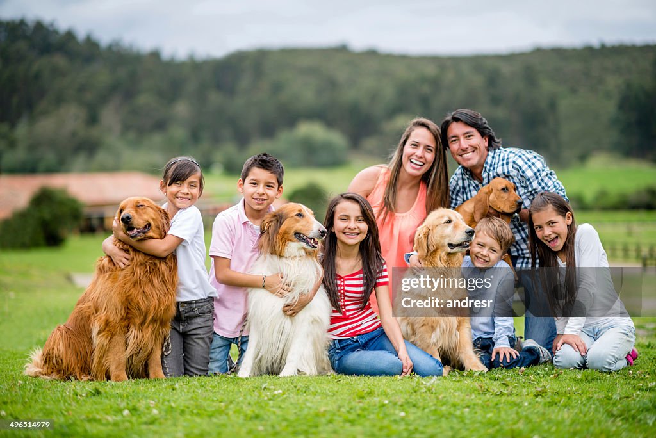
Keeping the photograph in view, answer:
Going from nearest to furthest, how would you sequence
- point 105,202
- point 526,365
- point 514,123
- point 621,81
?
1. point 526,365
2. point 105,202
3. point 621,81
4. point 514,123

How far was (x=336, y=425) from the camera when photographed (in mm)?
3914

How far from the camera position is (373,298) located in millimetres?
6328

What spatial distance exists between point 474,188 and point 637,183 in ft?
163

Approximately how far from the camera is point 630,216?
121 ft

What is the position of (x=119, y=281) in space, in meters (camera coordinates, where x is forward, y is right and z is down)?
(5.18, -1.97, 0.59)

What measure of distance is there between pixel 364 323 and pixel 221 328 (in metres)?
1.57

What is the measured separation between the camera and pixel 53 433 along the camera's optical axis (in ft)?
12.5

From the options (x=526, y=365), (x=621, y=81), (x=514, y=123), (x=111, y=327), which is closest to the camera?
(x=111, y=327)

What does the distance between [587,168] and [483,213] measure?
206ft

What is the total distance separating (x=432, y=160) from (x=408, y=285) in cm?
172

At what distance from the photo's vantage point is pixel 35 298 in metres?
14.8

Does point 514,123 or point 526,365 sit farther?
point 514,123

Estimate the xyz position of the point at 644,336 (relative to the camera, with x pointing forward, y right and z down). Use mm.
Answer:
(9797, 5652, 2102)

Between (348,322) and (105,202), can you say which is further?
(105,202)

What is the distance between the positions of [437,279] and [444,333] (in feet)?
1.92

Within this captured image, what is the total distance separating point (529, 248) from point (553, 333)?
1145 mm

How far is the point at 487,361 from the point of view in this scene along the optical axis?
618 centimetres

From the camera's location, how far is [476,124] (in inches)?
276

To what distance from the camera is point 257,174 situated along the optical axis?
588 centimetres

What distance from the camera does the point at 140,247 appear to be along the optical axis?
210 inches

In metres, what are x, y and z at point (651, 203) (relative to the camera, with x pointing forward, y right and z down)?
(39.97, 23.57, -1.10)

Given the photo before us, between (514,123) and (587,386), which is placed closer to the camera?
(587,386)
